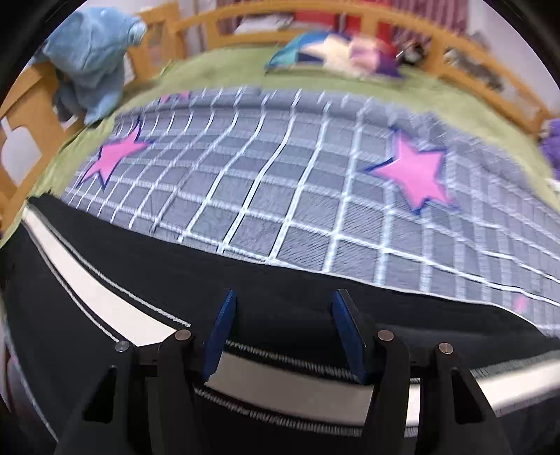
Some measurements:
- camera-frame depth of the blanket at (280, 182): 21 cm.
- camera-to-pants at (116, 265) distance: 16 cm.
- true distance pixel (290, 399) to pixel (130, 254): 18 cm.
